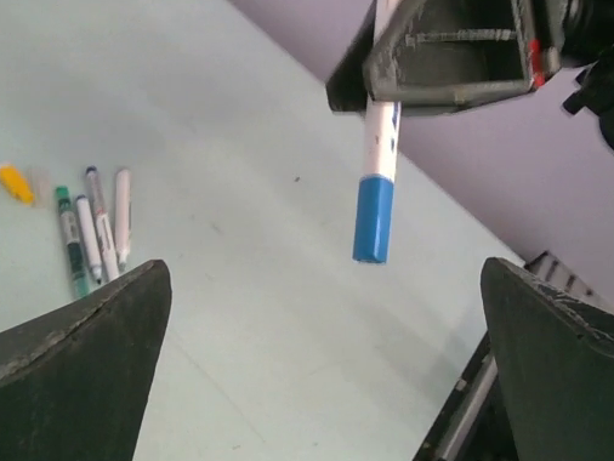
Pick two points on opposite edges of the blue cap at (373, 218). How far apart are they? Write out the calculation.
Real size: about 3.1 cm
Endpoints: (370, 262), (377, 175)
Size in the image = sqrt((377 - 370)^2 + (262 - 175)^2) = 87 px
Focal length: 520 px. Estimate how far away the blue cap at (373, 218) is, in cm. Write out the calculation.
Depth = focal length * real size / size in the image = 520 * 3.1 / 87 = 18.5 cm
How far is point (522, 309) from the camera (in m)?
0.117
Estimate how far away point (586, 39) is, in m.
0.273
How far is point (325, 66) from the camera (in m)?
0.792
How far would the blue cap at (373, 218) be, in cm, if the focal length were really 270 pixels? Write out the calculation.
Depth = focal length * real size / size in the image = 270 * 3.1 / 87 = 9.6 cm
